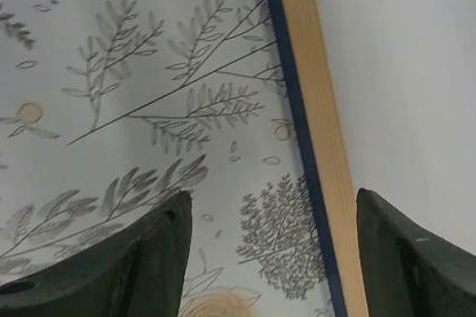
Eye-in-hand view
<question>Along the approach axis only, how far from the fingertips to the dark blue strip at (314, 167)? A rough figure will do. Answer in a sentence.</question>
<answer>For the fingertips to be even with the dark blue strip at (314, 167), the arm must advance 4 cm.</answer>
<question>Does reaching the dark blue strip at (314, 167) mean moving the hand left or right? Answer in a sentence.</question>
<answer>The dark blue strip at (314, 167) lies to the gripper's right.</answer>
